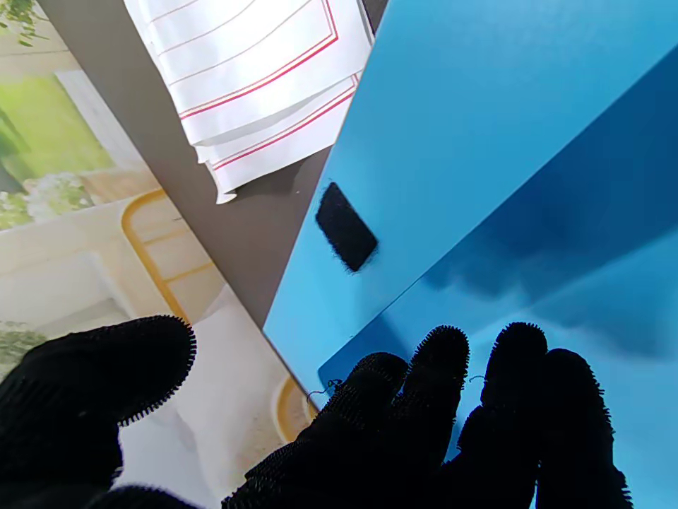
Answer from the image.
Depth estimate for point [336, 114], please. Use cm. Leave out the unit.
18.7

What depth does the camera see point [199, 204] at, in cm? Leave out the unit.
42.4

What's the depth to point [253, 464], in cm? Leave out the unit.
40.1

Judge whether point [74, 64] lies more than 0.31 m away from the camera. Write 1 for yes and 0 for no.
1

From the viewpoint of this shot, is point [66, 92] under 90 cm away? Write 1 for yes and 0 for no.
1

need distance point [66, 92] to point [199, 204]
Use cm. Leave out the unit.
28.3

